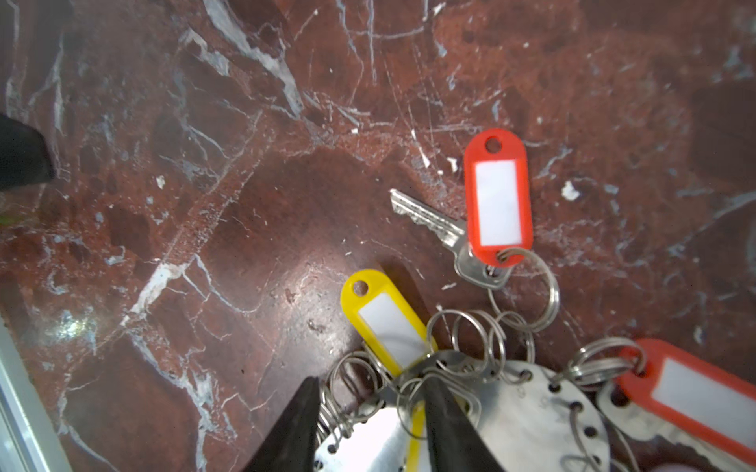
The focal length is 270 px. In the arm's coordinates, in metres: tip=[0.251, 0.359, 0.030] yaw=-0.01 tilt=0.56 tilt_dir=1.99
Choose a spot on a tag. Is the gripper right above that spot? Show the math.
Tag: pixel (389, 323)
Going straight down, the gripper lands at: (374, 370)
Error right in the image ~ 0.007 m
Error up in the image ~ 0.020 m
Image right, in the arm's axes = (cos(yaw), sin(yaw)) = (cos(-0.01), sin(-0.01)) = (1.000, -0.010)
Image up, in the arm's axes = (-sin(yaw), cos(yaw)) = (0.010, 1.000)
Move = error right * image right + error up * image up = 0.007 * (1.000, -0.010) + 0.020 * (0.010, 1.000) = (0.007, 0.020) m
New position = tip + move = (0.251, 0.359) + (0.007, 0.020) = (0.258, 0.379) m
Length of the move = sqrt(0.007**2 + 0.020**2) = 0.021 m
Lined up (within 0.02 m)? 0.021 >= 0.02, so no
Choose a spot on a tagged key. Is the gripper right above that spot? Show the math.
Tagged key: pixel (497, 205)
Going straight down, the gripper lands at: (374, 370)
Error right in the image ~ 0.047 m
Error up in the image ~ 0.062 m
Image right, in the arm's axes = (cos(yaw), sin(yaw)) = (cos(-0.01), sin(-0.01)) = (1.000, -0.010)
Image up, in the arm's axes = (-sin(yaw), cos(yaw)) = (0.010, 1.000)
Move = error right * image right + error up * image up = 0.047 * (1.000, -0.010) + 0.062 * (0.010, 1.000) = (0.048, 0.062) m
New position = tip + move = (0.251, 0.359) + (0.048, 0.062) = (0.299, 0.421) m
Length of the move = sqrt(0.048**2 + 0.062**2) = 0.078 m
Lined up (within 0.02 m)? 0.078 >= 0.02, so no
